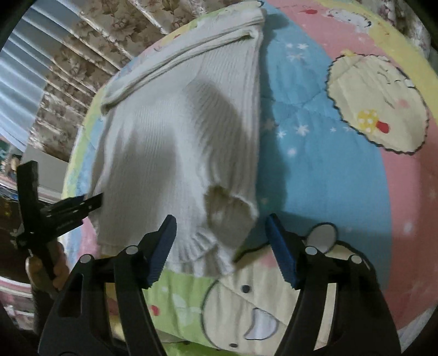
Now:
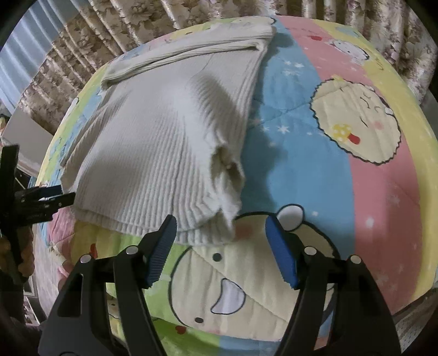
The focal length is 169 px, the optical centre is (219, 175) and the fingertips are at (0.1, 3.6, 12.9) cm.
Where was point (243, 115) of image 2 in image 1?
[252, 121]
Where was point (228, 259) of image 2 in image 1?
[257, 290]
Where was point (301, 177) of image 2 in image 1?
[330, 187]
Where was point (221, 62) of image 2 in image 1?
[216, 60]
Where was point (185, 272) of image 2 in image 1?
[215, 304]
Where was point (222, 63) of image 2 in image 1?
[217, 61]
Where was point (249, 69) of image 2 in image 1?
[249, 62]
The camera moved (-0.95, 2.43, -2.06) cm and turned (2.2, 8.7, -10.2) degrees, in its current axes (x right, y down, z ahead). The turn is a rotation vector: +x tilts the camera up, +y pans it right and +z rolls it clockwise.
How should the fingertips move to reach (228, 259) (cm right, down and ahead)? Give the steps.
In image 1: (257, 290)
Lens distortion: too large to triangulate
Depth: about 11.9 cm
Right of the camera: about 0.7 cm
Down from the camera: about 6.5 cm
From the fingertips = (right, down, depth) - fingertips = (0.7, 6.5, 11.9) - (0.1, 3.6, 12.9) = (0.6, 2.9, -1.0) cm
Between the fingers? no
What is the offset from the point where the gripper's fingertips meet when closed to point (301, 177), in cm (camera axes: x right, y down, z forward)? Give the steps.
In image 1: (330, 187)
Lens distortion: too large to triangulate
Depth: about 13.3 cm
Right of the camera: about 7.1 cm
Down from the camera: about 0.1 cm
From the fingertips = (right, down, depth) - fingertips = (7.1, 0.1, 13.3) - (0.1, 3.6, 12.9) = (7.0, -3.5, 0.4) cm
Between the fingers? no
